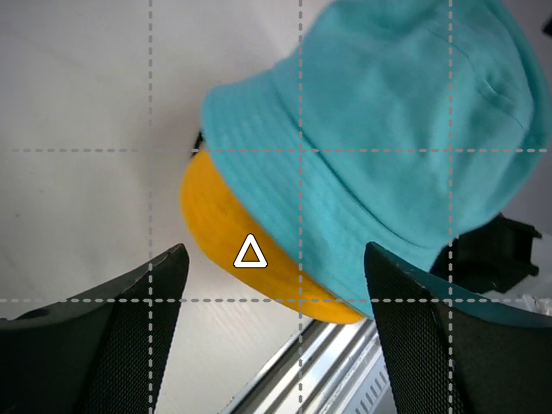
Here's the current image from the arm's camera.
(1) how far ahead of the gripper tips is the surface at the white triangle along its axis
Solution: 1.8 centimetres in the pointing direction.
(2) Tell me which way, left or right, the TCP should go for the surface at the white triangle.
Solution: Easy: left.
